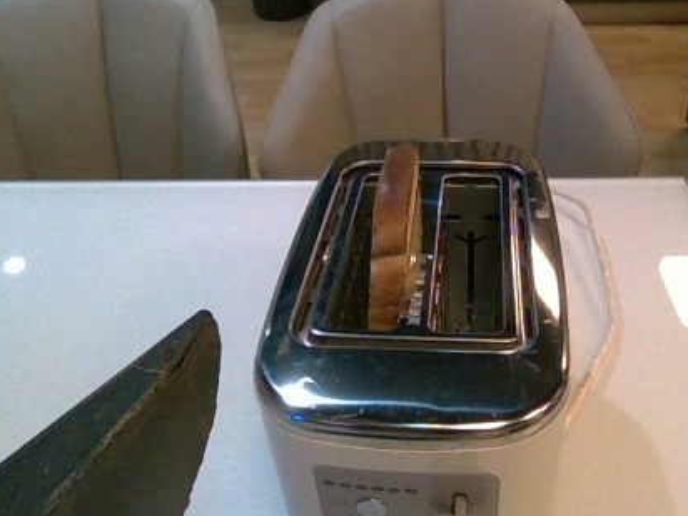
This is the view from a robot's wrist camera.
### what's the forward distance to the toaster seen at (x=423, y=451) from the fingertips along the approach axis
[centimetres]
11.3 cm

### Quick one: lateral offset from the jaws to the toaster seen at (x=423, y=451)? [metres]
left 0.015 m

